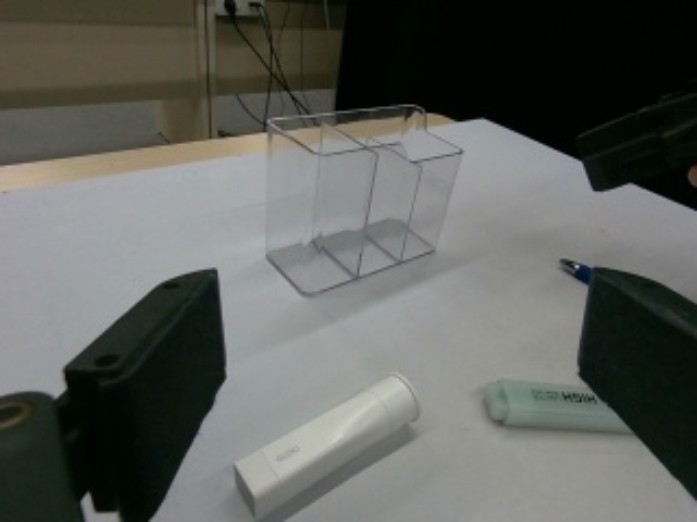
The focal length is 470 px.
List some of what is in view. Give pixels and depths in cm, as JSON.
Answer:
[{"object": "organizer", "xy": [362, 196], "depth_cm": 29.4}, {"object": "white tube", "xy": [327, 442], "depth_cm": 20.5}]

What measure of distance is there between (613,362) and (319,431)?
148 millimetres

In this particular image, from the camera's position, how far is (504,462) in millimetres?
229

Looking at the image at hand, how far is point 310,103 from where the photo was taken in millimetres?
1945

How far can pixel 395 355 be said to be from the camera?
0.922 ft

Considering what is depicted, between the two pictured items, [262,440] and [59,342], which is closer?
[262,440]

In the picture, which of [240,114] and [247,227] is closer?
[247,227]

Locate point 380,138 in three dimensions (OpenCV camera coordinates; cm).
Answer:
(2.4, -9.2, 35.5)

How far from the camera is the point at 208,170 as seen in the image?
451 mm

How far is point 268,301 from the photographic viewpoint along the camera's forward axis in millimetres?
307

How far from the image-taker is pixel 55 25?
52.95 inches

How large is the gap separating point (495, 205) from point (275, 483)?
358 millimetres

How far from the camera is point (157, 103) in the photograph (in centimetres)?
201.5

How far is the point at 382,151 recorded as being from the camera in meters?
0.28

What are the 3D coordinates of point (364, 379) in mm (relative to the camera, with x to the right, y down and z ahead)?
(9, 66, 263)

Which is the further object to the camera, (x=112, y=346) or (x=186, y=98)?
(x=186, y=98)

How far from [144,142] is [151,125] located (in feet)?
0.62

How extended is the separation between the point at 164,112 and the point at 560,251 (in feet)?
6.36
